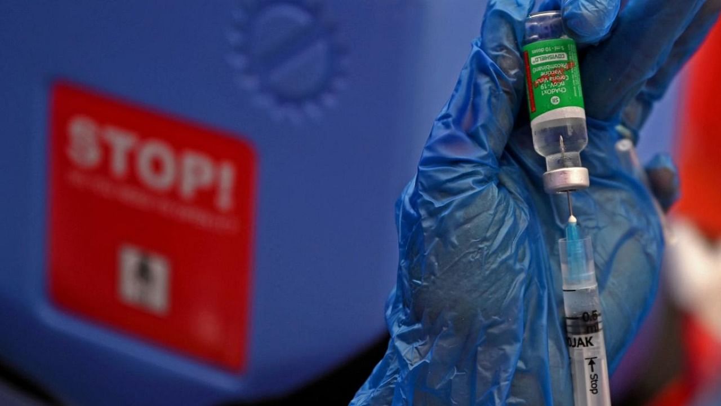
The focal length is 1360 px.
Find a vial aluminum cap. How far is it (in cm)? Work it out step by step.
Pixel: (566, 179)
Endpoints: (543, 182), (587, 176)
Apparent size = √((587 − 543)² + (182 − 176)²) = 44 px
True size ≈ 1.4 cm
Depth = focal length × true size / apparent size = 1360 × 1.4 / 44 = 43.3 cm
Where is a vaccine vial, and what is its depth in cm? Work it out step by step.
Pixel: (555, 102)
Endpoints: (543, 12), (566, 190)
Apparent size = √((566 − 543)² + (190 − 12)²) = 179 px
True size ≈ 5.4 cm
Depth = focal length × true size / apparent size = 1360 × 5.4 / 179 = 41.0 cm
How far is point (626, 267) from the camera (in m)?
0.463
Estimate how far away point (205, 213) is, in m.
0.537
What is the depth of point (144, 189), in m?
0.546
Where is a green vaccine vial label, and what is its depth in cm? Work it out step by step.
Pixel: (553, 77)
Endpoints: (548, 40), (564, 115)
Apparent size = √((564 − 548)² + (115 − 40)²) = 77 px
True size ≈ 2.4 cm
Depth = focal length × true size / apparent size = 1360 × 2.4 / 77 = 42.4 cm
